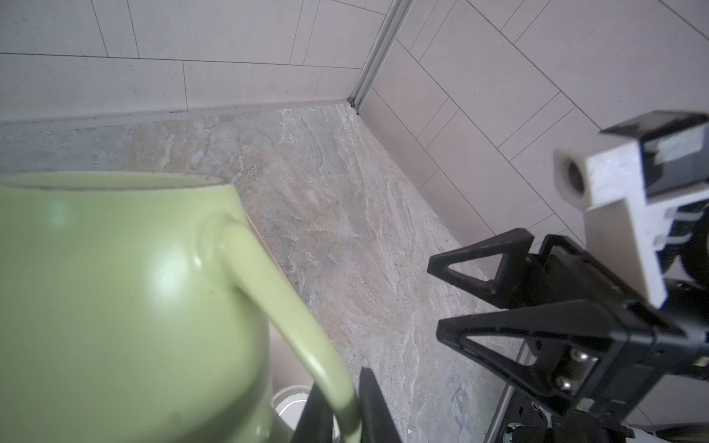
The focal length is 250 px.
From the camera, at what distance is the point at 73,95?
0.35 meters

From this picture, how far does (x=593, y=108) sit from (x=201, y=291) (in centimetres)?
63.5

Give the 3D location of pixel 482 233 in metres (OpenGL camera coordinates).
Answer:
(0.352, -0.005, -0.632)

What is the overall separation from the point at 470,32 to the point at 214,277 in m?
0.67

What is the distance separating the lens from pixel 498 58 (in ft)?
1.63

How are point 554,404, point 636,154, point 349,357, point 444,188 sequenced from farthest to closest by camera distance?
point 444,188 > point 349,357 > point 554,404 > point 636,154

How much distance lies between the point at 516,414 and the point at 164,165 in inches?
26.87

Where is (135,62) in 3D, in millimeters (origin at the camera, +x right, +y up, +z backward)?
(-311, 238, -369)

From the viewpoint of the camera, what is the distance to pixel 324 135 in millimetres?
577

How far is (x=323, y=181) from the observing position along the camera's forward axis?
505 mm

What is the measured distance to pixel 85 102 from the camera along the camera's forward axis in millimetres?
368

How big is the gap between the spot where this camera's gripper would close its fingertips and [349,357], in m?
0.29

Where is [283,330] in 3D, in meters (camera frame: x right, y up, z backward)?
(-0.016, -0.024, -0.065)

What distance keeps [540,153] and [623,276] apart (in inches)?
18.57

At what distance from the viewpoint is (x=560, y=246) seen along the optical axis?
0.631 feet

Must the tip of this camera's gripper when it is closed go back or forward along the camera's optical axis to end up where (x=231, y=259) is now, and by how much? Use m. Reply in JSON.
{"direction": "back", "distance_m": 0.031}

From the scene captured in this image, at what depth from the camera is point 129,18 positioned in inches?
13.04

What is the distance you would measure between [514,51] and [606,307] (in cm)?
54.2

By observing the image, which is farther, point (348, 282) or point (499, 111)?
point (499, 111)

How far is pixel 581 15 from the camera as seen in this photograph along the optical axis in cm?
40.7

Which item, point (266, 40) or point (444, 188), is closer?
point (266, 40)

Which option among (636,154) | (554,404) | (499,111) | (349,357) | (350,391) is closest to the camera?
(350,391)

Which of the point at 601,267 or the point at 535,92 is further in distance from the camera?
the point at 535,92

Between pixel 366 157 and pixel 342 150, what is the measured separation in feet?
0.21

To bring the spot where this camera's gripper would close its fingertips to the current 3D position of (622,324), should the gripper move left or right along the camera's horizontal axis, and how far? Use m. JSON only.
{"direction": "right", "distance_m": 0.132}

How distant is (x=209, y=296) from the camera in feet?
0.22

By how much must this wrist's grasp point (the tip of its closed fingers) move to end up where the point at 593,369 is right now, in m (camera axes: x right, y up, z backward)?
(0.125, -0.014, -0.028)
